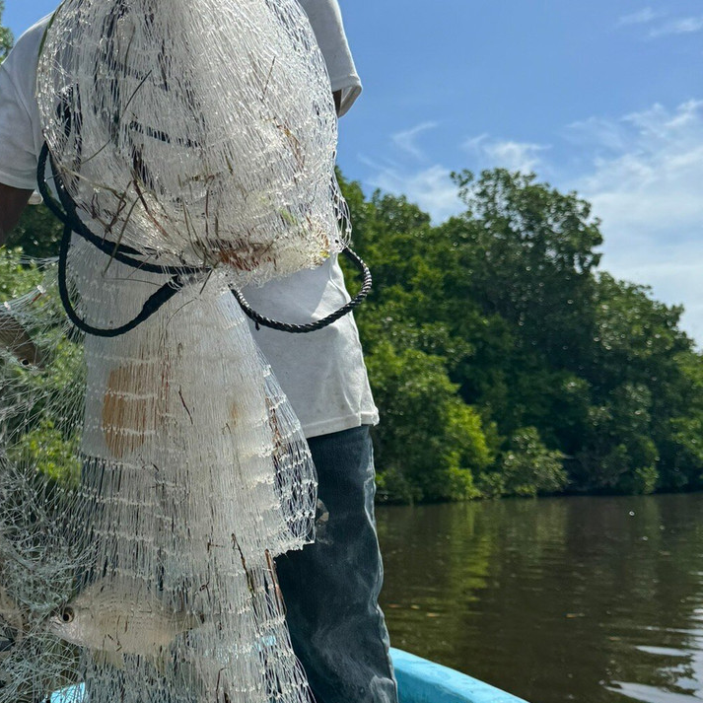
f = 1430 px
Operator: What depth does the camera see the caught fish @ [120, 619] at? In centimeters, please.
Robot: 174.1 centimeters
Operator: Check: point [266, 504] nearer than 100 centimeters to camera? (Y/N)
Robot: N
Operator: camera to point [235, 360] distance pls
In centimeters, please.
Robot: 173.8 centimeters
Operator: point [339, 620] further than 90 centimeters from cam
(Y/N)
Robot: Y
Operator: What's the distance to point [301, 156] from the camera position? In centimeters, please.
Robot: 161.4 centimeters
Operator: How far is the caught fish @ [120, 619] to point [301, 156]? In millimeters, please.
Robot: 595 millimeters
